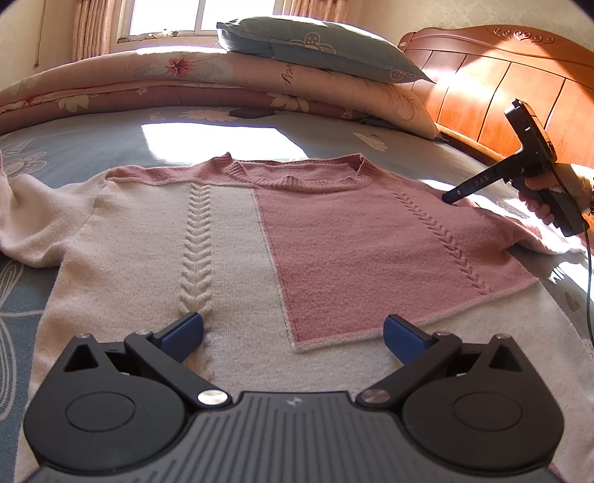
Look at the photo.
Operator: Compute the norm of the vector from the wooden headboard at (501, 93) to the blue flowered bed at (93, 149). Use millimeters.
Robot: 1210 mm
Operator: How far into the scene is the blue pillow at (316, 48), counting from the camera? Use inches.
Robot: 26.3 in
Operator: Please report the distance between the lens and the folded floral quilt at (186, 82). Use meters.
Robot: 0.676 m
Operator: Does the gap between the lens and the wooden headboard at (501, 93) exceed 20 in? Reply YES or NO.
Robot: YES
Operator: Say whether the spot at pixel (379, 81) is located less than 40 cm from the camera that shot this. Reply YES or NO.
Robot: NO
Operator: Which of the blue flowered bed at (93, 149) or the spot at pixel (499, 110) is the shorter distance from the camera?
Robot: the blue flowered bed at (93, 149)
